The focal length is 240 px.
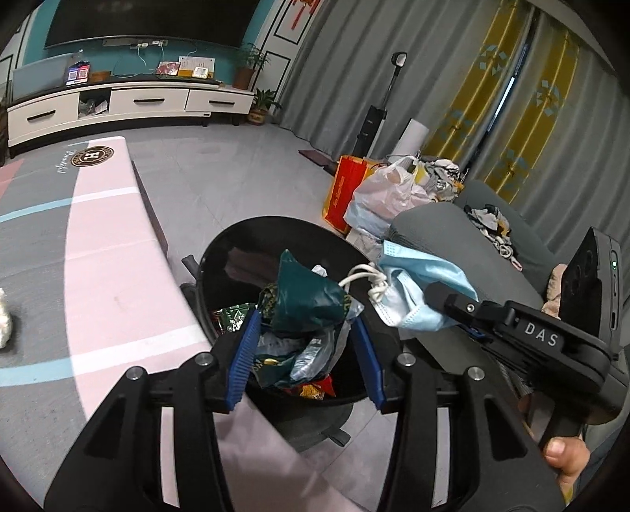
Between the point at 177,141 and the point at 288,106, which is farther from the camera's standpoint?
the point at 288,106

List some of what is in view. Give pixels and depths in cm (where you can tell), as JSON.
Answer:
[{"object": "table", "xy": [110, 251], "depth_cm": 17.5}, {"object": "crumpled dark green wrapper", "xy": [303, 299], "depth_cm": 10.3}, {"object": "mask", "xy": [417, 291], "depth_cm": 15.7}, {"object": "white crumpled tissue", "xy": [4, 322]}, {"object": "grey sofa", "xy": [453, 225], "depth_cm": 73.4}, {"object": "black trash bin", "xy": [221, 251], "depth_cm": 23.7}]

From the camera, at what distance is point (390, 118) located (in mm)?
1631

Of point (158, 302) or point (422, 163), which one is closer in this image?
point (158, 302)

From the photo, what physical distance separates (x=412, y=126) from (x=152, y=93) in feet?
5.918

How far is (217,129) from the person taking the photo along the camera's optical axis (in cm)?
170.0

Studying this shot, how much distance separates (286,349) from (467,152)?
179.9 cm

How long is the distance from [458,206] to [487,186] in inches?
14.50

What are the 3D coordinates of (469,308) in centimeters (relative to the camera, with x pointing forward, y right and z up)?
(12.6, 10.6, -3.6)

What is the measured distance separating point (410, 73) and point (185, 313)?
2.100 m

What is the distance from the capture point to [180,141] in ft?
4.353

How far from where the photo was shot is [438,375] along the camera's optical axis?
6.7 cm

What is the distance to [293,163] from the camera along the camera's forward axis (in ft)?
5.500

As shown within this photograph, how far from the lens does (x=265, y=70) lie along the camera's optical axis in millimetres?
1865

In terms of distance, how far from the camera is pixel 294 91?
7.097 ft

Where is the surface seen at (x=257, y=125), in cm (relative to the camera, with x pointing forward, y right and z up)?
(213.9, -47.7, 126.8)

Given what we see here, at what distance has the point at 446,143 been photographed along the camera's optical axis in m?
1.398

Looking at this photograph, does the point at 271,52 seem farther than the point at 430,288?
Yes
